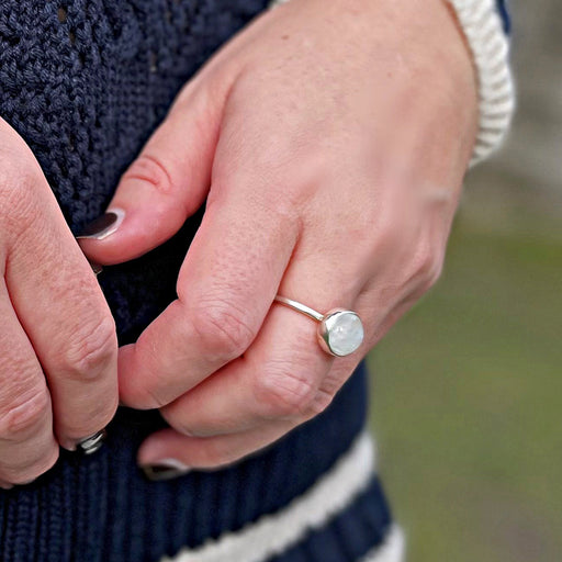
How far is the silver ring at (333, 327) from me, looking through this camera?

263 mm.

